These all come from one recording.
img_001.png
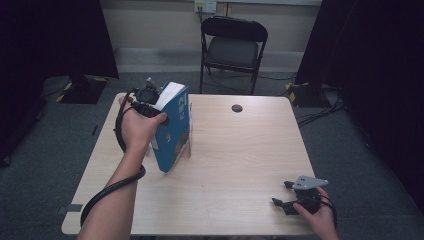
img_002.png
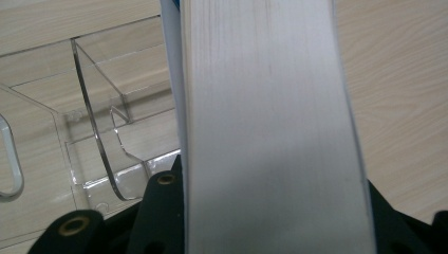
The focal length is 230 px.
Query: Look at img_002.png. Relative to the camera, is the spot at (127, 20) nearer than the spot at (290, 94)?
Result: nope
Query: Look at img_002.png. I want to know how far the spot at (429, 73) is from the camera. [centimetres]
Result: 37.1
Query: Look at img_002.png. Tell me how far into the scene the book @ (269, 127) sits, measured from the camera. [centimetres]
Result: 6.5
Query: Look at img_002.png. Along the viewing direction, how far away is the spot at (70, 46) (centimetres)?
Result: 19.6
